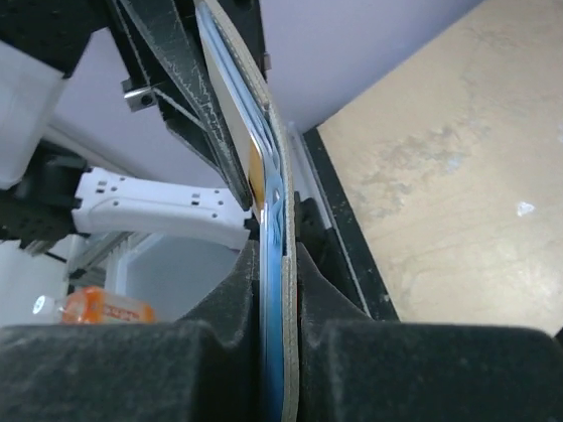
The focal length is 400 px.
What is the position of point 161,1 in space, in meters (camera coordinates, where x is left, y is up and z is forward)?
(0.045, 0.080, 0.147)

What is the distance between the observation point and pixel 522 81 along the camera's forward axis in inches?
19.71

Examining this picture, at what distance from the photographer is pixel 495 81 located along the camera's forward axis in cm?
52.6

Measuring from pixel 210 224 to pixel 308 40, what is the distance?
0.359m

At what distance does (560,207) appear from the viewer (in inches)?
16.10

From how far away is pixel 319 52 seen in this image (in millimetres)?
648

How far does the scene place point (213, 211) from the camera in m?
0.455

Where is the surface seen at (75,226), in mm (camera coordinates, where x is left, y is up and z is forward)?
(225, -16, 426)

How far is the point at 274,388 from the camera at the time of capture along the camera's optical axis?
8.1cm

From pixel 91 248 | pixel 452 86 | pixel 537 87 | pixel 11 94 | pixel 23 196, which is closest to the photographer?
pixel 11 94

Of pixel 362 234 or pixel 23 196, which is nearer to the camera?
pixel 23 196

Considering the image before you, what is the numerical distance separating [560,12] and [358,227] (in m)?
0.384

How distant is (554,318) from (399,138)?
31.3cm

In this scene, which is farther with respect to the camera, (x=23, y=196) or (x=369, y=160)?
(x=369, y=160)

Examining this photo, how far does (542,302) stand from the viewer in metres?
0.383

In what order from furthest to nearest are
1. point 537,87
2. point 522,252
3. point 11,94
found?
point 537,87
point 522,252
point 11,94

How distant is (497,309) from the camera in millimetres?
405

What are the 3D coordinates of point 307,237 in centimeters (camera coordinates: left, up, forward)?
(-3.7, -3.7, 56.8)

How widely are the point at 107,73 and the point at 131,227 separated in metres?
0.296

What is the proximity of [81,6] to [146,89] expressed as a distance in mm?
81

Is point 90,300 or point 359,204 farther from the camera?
point 90,300

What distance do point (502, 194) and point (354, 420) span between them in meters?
0.493

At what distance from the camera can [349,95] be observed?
0.716 m
